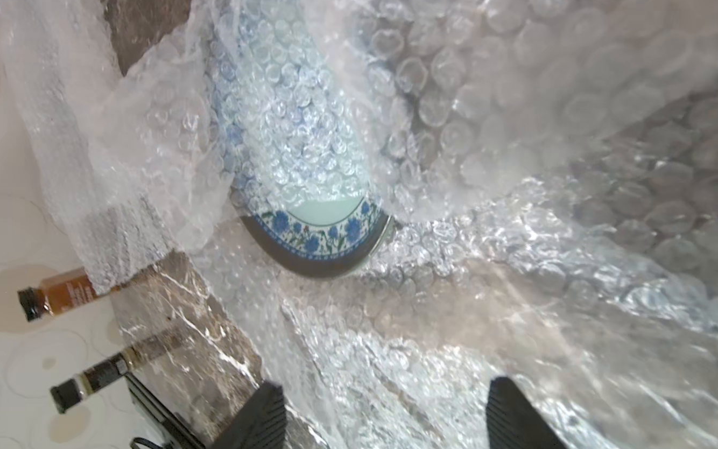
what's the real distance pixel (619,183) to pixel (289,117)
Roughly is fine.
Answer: 16 cm.
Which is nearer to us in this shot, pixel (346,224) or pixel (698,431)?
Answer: Pixel (698,431).
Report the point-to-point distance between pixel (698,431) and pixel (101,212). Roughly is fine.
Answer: 58 cm.
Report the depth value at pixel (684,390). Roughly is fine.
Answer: 11 cm.
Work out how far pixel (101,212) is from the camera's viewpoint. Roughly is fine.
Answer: 49 cm.
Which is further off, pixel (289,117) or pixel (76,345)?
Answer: Pixel (76,345).
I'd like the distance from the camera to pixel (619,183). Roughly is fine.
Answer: 10 cm.
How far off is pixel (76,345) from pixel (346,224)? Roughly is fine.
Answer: 74 cm.
